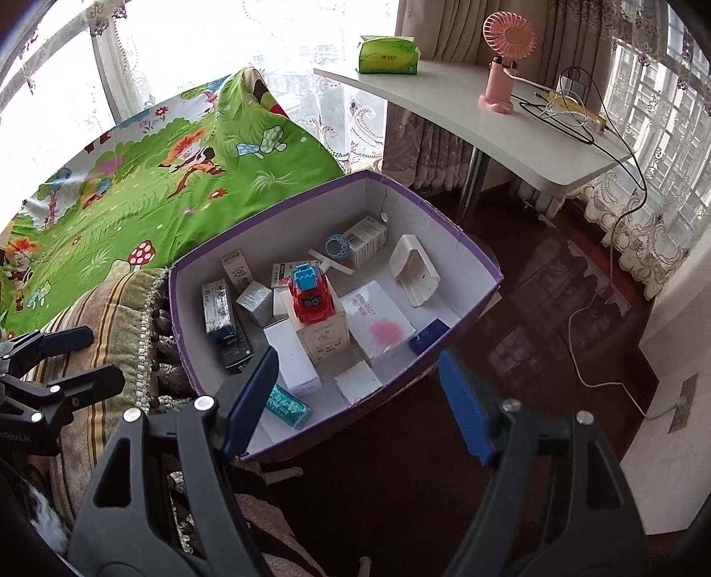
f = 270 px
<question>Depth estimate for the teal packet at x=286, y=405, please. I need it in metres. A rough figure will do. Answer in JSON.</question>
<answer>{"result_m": 0.26}</answer>
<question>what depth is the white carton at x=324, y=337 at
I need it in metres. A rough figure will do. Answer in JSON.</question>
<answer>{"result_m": 0.27}</answer>
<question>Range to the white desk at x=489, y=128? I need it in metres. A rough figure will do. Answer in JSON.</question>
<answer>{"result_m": 0.29}</answer>
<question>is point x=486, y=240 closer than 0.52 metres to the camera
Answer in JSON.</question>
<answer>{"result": false}</answer>
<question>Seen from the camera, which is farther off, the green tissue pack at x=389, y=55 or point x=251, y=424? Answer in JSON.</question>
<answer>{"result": "green tissue pack at x=389, y=55"}</answer>
